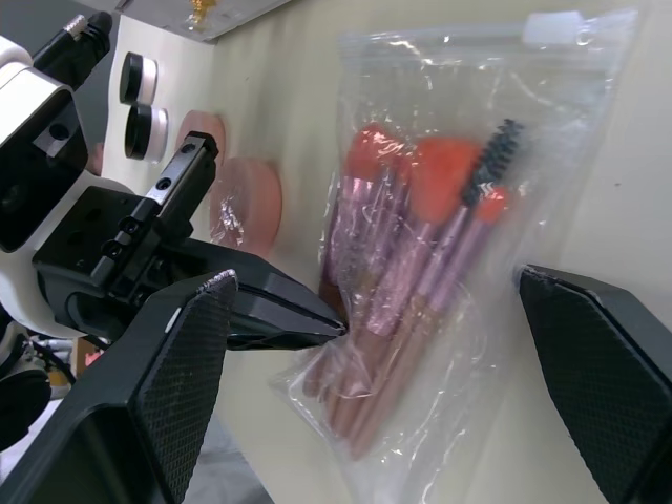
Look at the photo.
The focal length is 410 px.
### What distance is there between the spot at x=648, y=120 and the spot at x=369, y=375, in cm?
10.0

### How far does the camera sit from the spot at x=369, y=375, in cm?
13.3

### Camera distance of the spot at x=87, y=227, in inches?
5.4

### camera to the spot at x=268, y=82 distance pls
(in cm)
23.1

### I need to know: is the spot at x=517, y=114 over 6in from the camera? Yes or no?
No

